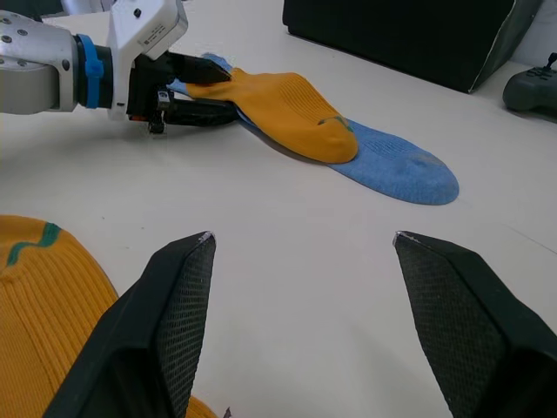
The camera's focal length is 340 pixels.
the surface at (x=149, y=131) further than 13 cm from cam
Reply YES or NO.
YES.
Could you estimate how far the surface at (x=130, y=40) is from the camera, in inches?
Roughly 9.2 in.
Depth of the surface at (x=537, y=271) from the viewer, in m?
Somewhere near 0.209 m.
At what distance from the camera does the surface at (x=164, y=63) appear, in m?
0.271 m from the camera.
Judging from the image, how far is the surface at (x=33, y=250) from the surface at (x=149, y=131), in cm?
My estimate is 13.5 cm.
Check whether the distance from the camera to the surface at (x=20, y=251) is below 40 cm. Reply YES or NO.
YES.
